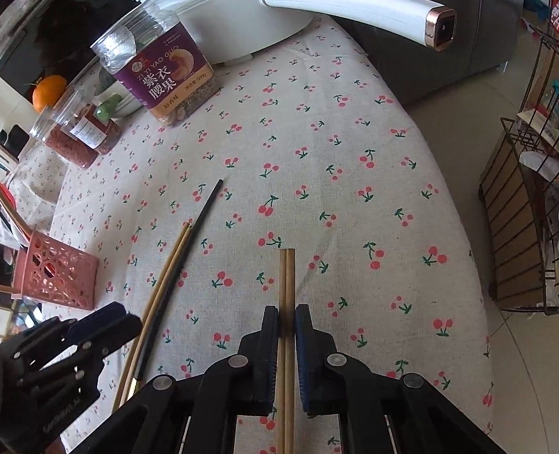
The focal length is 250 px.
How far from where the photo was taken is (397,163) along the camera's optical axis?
0.553 ft

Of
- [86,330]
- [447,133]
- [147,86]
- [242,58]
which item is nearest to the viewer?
[86,330]

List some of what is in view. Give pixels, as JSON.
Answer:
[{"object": "long handle", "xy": [350, 3]}]

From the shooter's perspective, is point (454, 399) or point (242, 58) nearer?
point (454, 399)

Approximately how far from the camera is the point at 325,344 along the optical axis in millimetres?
82

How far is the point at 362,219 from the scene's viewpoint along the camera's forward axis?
162 millimetres

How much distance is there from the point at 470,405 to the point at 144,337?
0.838 ft

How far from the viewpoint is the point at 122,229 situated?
0.24m

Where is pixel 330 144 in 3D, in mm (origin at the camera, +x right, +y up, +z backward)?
(42, 69, -195)

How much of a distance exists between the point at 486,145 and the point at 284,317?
0.67 m

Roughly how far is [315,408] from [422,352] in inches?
3.89

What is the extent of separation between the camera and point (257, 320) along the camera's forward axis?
0.16m

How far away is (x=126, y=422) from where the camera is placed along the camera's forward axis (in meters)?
0.04

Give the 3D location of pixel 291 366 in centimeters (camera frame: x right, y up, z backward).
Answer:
(0.6, -7.2, -11.3)

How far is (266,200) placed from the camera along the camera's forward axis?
193 millimetres

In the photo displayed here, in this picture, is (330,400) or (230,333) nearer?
(330,400)

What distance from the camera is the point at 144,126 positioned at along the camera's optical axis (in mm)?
310

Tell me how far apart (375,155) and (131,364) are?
0.28 m
